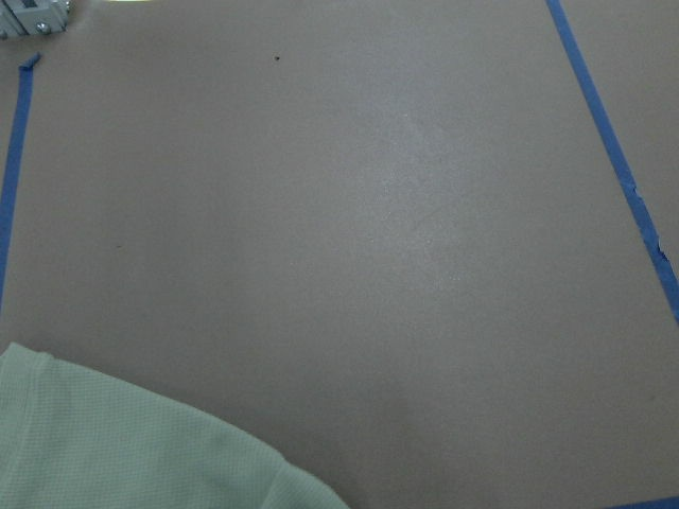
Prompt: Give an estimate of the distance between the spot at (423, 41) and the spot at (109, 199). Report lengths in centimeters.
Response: Close to 25 centimeters.

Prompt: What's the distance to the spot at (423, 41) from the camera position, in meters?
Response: Estimated at 0.37 meters.

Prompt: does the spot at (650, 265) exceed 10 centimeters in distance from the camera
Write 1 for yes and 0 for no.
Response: 1

